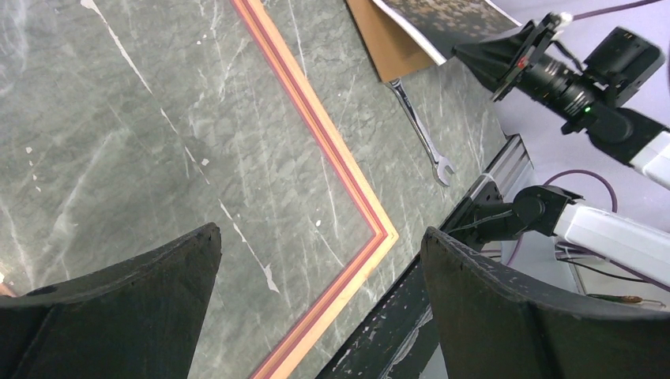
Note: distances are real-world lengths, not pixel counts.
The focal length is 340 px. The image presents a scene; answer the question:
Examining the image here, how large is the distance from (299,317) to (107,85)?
28.4cm

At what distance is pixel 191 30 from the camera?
1.105 ft

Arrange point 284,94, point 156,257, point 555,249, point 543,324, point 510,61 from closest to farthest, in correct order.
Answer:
point 543,324 < point 156,257 < point 284,94 < point 510,61 < point 555,249

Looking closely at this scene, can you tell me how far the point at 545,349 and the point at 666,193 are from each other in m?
0.829

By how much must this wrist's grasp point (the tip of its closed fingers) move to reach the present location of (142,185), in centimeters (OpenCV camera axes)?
(-15.9, -2.3, 14.2)

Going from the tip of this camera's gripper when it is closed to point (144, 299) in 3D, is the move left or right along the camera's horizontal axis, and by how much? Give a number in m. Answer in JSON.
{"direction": "left", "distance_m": 0.044}

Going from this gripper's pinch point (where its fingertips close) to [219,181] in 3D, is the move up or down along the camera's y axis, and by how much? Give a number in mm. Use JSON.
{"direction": "up", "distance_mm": 28}

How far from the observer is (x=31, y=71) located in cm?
25.6

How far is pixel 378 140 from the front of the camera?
481 millimetres

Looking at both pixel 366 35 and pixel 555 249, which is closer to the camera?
pixel 366 35

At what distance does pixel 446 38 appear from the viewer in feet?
1.623

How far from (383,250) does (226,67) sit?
0.914 feet

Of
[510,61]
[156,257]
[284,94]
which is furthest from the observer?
[510,61]

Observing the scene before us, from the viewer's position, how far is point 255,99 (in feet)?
1.216

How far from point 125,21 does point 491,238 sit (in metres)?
0.567

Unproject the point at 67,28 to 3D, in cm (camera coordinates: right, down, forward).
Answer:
(-21.6, -13.2, 27.4)

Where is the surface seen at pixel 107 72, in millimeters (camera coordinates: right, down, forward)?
(-193, -102, 287)

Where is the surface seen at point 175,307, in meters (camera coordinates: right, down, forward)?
(-0.050, 0.036, 0.106)

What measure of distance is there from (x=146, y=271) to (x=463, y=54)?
0.498m

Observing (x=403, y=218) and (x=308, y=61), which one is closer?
(x=308, y=61)

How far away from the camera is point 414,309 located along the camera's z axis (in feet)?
1.564

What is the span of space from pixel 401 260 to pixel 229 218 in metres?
0.252

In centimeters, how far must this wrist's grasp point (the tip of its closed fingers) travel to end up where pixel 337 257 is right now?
26.7

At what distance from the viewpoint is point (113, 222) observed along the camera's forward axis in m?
0.275

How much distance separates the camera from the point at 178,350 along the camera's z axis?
0.109 metres

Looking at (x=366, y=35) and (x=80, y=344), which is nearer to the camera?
(x=80, y=344)

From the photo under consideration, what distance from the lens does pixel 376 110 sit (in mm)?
486
